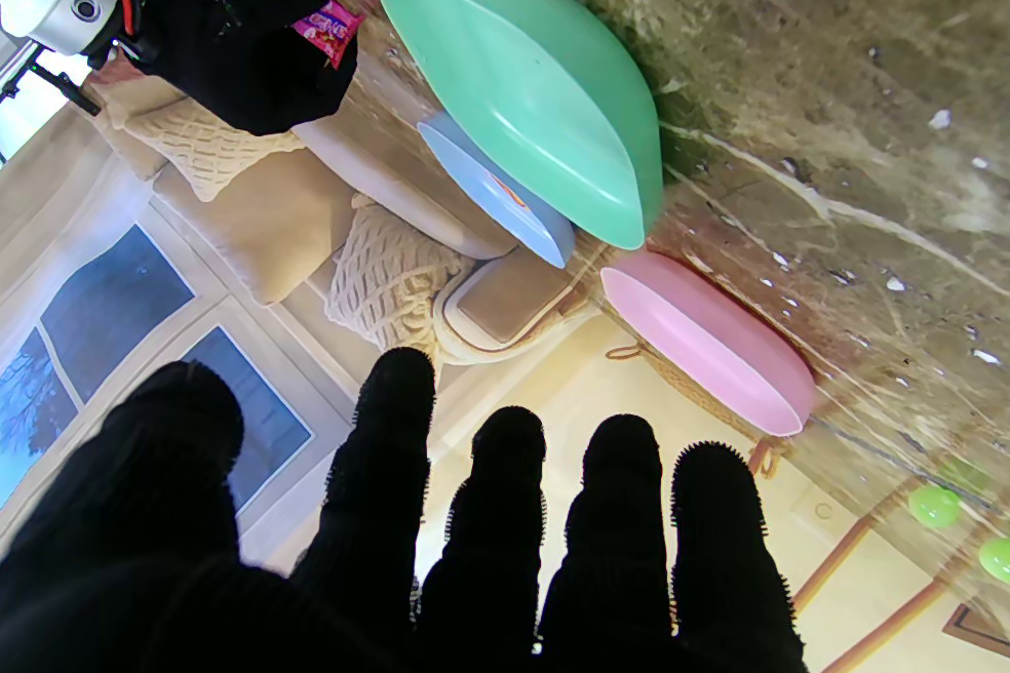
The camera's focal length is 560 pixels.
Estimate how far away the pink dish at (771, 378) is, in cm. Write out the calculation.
Real size ≈ 11.5 cm
Opposite edges: (617, 262), (809, 415)
Size in pixels = √((809 − 617)² + (415 − 262)²) = 246 px
Depth = focal length × real size ÷ size in pixels = 560 × 11.5 ÷ 246 = 26.2 cm
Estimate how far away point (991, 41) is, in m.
0.089
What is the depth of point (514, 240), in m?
0.679
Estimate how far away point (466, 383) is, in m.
0.657
